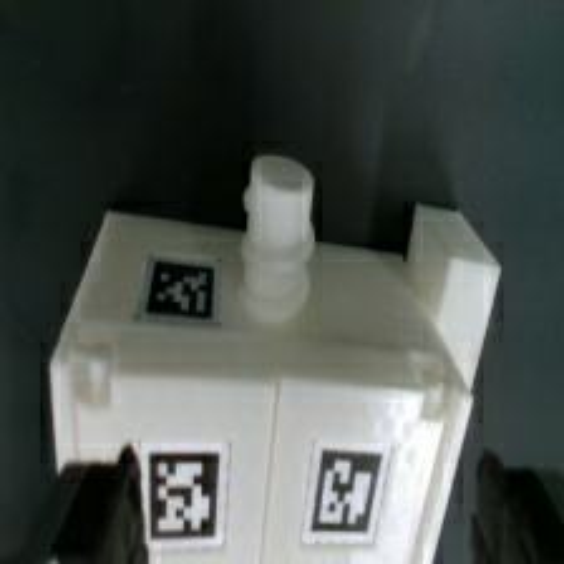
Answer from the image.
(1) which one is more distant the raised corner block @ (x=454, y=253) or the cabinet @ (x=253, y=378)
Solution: The raised corner block.
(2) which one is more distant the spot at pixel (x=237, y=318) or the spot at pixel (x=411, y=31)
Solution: The spot at pixel (x=411, y=31).
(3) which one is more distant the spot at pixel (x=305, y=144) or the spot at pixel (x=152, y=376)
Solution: The spot at pixel (x=305, y=144).
